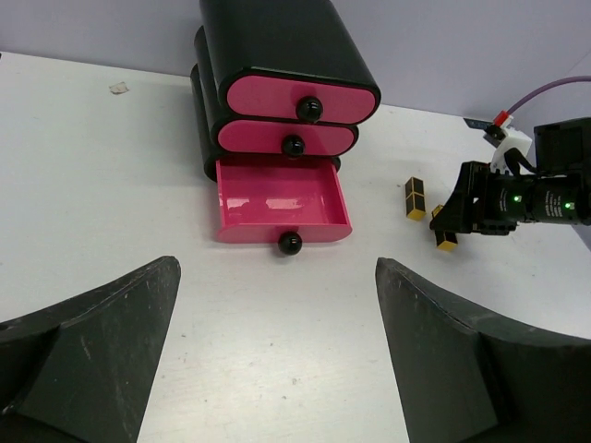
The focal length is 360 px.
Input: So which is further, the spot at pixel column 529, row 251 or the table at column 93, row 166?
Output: The spot at pixel column 529, row 251
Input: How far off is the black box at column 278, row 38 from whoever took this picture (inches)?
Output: 15.7 in
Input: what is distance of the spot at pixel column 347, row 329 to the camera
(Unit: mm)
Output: 436 mm
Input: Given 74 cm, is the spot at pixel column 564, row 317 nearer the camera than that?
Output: Yes
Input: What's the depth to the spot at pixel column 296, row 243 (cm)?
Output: 44.0 cm
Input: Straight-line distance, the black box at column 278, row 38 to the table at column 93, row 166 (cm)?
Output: 27.2 cm
